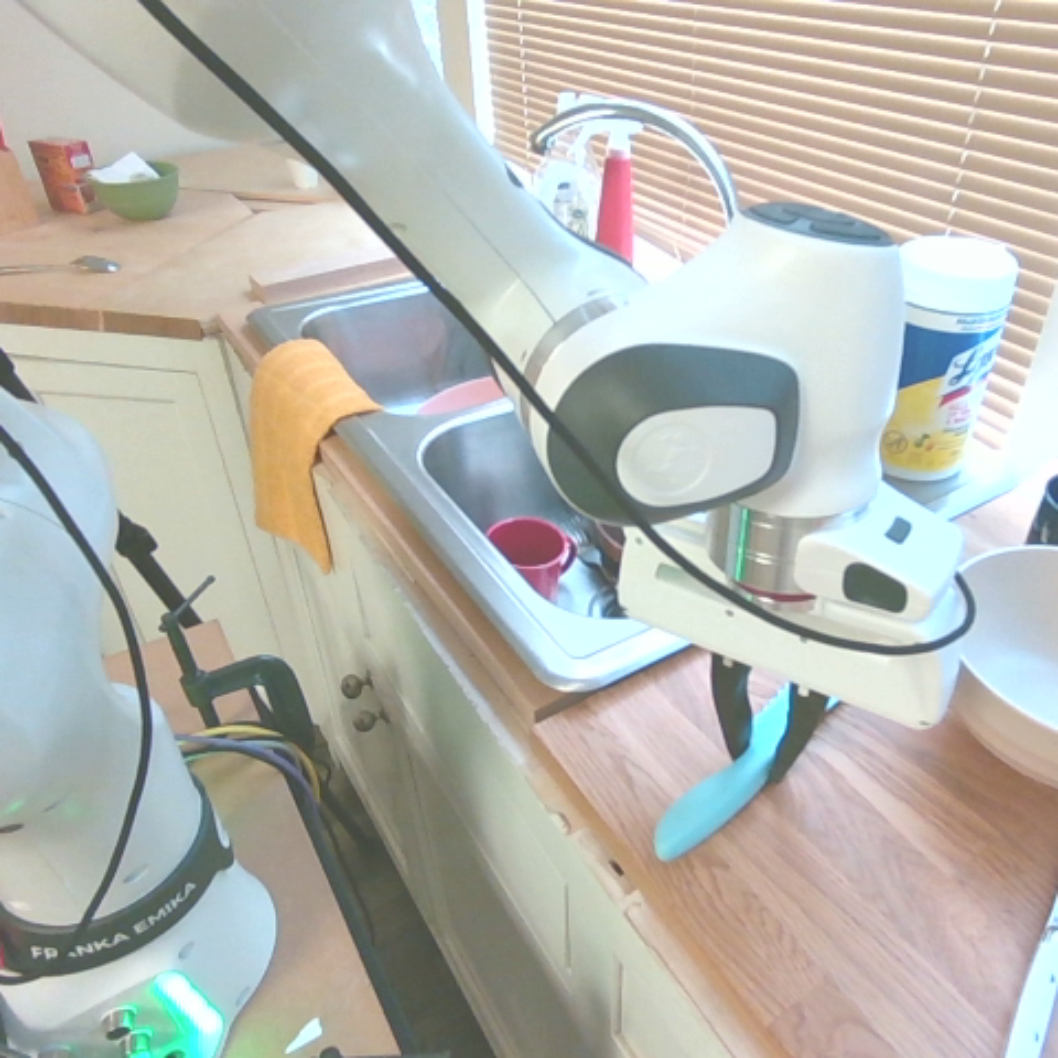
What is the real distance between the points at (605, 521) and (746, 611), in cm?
14.1
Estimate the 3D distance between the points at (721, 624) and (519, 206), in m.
0.252
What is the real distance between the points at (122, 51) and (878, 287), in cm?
28.0
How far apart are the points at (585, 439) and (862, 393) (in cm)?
12.7
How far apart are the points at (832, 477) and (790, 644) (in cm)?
11.6
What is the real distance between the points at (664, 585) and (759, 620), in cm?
6.1
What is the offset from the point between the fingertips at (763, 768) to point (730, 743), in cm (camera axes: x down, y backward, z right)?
-1.8, 0.9, -2.3
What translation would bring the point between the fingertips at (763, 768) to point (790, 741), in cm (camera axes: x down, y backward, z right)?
-2.7, 4.0, 0.8
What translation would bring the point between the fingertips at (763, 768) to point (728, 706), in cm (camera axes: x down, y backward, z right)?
-4.5, 2.4, -2.7
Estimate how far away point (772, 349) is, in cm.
36.3
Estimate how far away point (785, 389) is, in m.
0.360
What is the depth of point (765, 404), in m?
0.356
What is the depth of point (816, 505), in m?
0.410
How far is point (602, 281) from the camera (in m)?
0.408
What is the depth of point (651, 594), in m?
0.525
